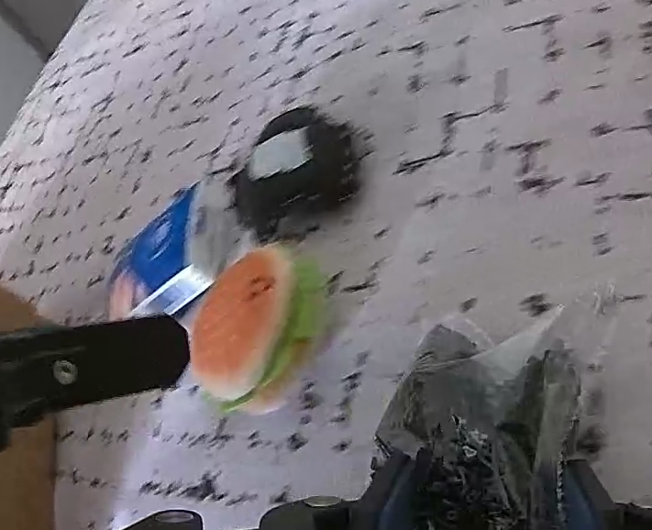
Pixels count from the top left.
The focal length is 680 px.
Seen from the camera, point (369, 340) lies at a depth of 23.0 centimetres.
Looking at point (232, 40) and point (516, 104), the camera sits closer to point (516, 104).
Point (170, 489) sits 25.5 centimetres from the camera.
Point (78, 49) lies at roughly 60.2 centimetres from the camera.
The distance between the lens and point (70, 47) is 63.2 centimetres.
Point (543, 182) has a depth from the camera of 22.2 centimetres.
